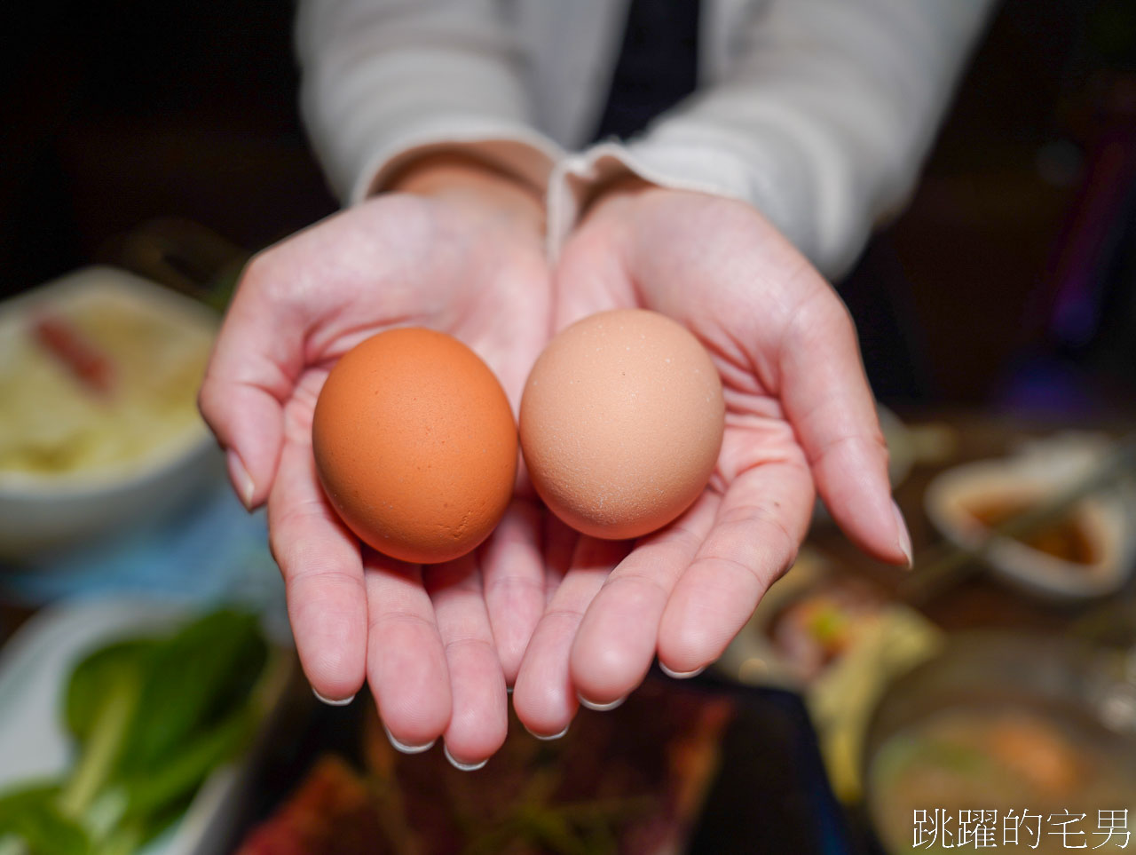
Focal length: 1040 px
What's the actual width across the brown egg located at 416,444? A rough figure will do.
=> Looks like 4 cm.
